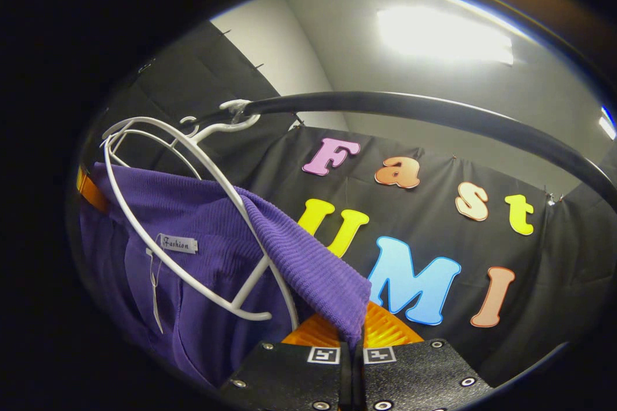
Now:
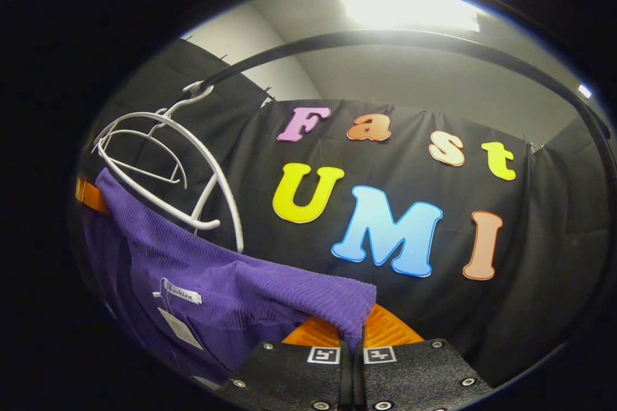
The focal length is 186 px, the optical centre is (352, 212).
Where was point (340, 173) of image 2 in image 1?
[365, 219]
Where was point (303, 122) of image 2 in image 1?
[331, 155]
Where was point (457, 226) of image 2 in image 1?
[472, 281]
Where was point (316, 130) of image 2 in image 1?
[343, 167]
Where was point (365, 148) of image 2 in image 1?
[392, 194]
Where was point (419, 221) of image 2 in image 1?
[438, 276]
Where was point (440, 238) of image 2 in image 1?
[455, 291]
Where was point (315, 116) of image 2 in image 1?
[344, 151]
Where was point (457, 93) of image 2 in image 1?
[479, 135]
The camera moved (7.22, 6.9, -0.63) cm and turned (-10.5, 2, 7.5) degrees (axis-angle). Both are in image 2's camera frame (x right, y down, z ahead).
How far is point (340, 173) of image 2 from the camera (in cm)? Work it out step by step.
Match in image 1: (365, 219)
Lens distortion: too large to triangulate
Depth ≈ 75.8 cm
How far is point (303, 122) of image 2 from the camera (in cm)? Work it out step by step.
Match in image 1: (331, 155)
Lens distortion: too large to triangulate
Depth ≈ 91.5 cm
